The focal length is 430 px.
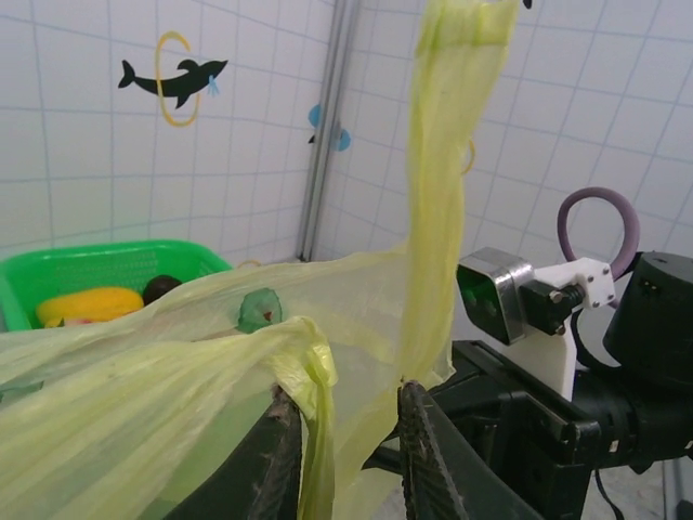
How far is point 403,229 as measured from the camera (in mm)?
865

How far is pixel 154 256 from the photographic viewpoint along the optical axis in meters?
0.641

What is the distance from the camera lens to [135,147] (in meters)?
0.606

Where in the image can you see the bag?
(162,390)

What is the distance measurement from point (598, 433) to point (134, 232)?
651 millimetres

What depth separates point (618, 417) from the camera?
22.5 cm

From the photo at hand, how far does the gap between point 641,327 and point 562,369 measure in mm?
58

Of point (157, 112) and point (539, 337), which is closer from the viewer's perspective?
point (539, 337)

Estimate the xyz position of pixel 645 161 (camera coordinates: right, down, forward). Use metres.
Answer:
(0.443, -0.147, 0.618)

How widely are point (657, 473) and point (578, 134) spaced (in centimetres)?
48.4

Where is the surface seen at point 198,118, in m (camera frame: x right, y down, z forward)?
(-0.233, -0.228, 0.671)

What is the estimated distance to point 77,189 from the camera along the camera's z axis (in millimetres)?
562

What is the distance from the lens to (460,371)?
0.229m

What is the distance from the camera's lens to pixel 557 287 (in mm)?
198

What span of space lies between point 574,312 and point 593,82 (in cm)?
58.2

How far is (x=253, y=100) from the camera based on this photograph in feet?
2.443

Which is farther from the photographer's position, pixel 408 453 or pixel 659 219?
pixel 659 219

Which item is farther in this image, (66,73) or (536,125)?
(536,125)
